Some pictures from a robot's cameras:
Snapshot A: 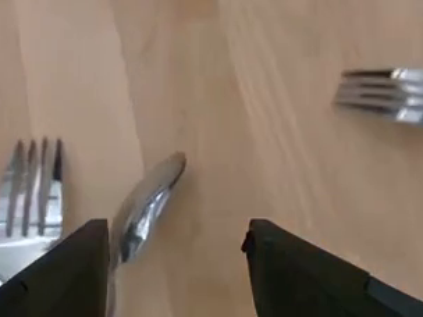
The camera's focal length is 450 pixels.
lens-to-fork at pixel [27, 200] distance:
186 millimeters.
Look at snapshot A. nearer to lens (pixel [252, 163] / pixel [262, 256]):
Pixel [262, 256].
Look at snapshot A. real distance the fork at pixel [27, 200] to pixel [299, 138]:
120 millimeters.
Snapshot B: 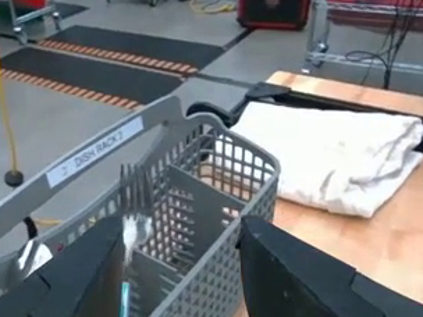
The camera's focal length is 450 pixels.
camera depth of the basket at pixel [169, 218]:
441 millimeters.
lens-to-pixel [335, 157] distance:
652 millimeters.
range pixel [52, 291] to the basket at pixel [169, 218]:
379 millimeters.
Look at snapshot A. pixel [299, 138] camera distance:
198 millimeters.
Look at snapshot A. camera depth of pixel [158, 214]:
188 millimeters.
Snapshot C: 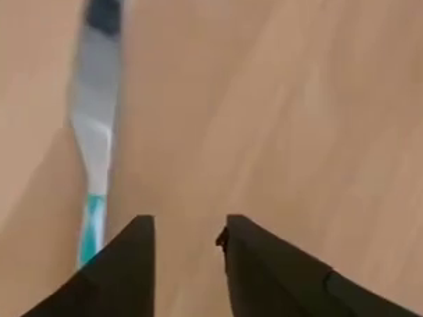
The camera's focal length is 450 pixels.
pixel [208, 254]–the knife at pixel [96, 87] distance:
77 millimeters.
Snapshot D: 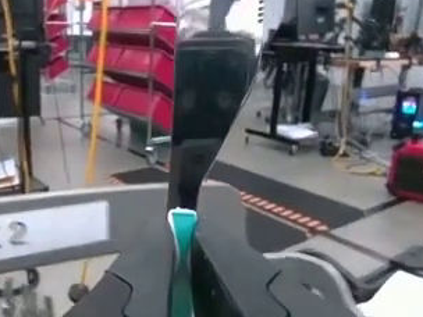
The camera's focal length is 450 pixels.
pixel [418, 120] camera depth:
4504 millimeters.
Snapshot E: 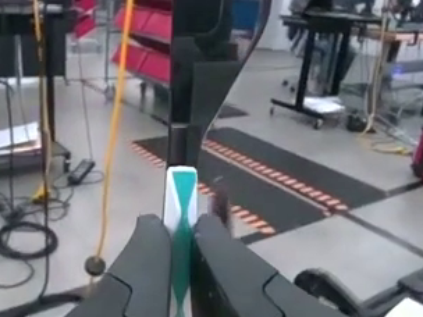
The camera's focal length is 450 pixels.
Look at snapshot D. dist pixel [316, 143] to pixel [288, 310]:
4005 millimeters.
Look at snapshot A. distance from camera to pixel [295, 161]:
196 millimeters.
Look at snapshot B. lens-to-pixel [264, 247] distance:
90 millimeters.
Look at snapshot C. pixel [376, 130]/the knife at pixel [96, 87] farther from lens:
Pixel [376, 130].
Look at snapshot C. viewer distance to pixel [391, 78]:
199 millimeters.
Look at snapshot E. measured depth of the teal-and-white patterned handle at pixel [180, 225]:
98 millimeters.
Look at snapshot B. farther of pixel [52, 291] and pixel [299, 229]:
Pixel [299, 229].
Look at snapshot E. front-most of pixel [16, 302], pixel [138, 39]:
Pixel [16, 302].
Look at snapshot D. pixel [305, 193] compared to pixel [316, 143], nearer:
Pixel [305, 193].
